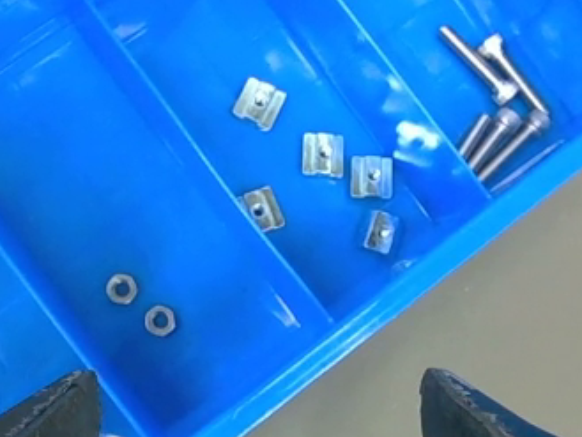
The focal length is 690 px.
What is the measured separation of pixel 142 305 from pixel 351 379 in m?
0.103

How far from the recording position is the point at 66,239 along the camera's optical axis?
31.0cm

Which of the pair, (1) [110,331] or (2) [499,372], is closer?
(1) [110,331]

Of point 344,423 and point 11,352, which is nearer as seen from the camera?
point 11,352

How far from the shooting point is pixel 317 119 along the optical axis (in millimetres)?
338

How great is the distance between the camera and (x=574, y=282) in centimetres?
34.7

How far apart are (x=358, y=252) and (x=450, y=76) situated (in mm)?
100

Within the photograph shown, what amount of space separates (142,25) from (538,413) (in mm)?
265

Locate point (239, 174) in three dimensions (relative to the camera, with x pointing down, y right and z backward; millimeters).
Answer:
(-20, -24, -327)

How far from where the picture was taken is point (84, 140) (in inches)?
12.56

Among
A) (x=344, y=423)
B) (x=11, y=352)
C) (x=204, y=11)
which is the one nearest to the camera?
(x=11, y=352)

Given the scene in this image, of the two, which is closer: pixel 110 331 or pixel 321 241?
pixel 110 331

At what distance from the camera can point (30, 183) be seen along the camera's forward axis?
312 millimetres

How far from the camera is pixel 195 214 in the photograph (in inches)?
12.61

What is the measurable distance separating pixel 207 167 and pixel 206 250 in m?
0.060

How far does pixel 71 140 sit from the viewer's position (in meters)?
0.318

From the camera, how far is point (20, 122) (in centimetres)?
31.6

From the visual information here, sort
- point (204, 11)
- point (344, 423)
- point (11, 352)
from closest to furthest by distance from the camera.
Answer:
point (11, 352) → point (344, 423) → point (204, 11)

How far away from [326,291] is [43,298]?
12.8cm

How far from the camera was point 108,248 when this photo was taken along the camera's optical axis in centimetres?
31.2

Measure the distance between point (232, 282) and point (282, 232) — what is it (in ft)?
0.108

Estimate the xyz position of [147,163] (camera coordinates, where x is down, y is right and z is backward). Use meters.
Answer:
(-0.025, -0.067, -0.321)

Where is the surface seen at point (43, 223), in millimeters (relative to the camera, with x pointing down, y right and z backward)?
(2, -112, -309)
